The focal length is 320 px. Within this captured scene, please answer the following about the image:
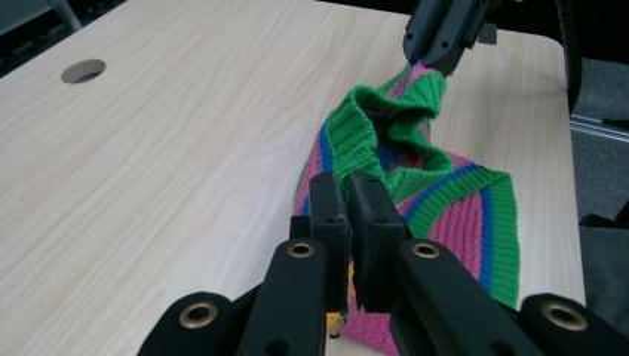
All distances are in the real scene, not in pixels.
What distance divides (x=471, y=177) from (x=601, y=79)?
5.537 ft

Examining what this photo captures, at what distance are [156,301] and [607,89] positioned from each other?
1837mm

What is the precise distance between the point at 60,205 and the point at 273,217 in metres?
0.18

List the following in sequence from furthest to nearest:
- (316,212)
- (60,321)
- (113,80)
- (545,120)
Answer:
(113,80) > (545,120) > (60,321) > (316,212)

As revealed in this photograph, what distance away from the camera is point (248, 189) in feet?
0.87

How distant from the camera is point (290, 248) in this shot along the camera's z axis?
0.07m

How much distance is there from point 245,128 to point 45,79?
26.5 cm

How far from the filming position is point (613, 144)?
1.18 meters

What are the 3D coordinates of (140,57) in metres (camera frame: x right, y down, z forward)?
(-0.215, -0.149, 0.394)

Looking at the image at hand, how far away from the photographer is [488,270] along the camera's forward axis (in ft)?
0.67

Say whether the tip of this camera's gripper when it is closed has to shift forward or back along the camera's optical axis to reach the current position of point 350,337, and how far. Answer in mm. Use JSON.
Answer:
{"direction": "forward", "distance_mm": 80}

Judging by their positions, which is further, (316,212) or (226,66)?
(226,66)

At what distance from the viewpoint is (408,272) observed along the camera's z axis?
0.07 metres

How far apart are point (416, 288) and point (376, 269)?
0.053 ft

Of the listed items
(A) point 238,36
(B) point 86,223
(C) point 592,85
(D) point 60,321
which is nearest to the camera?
(D) point 60,321

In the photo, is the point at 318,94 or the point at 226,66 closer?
the point at 318,94

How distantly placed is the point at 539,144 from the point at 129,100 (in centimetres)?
40.6

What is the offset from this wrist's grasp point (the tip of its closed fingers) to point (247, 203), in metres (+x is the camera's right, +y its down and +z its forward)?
(-0.064, 0.013, 0.144)

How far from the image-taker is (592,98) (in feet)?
4.38

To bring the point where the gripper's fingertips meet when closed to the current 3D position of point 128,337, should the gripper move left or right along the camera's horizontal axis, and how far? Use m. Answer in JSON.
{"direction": "left", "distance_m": 0.126}

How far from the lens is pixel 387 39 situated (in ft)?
1.30

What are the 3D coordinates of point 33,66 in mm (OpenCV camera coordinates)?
(-344, -138, 391)

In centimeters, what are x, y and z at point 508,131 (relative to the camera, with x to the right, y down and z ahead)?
(17.8, -4.3, 29.5)

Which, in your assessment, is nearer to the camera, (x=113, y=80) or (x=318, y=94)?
(x=318, y=94)

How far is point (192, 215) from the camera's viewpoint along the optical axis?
25.2 centimetres

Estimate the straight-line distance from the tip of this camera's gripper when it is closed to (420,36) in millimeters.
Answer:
97

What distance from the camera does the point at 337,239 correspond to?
0.255ft
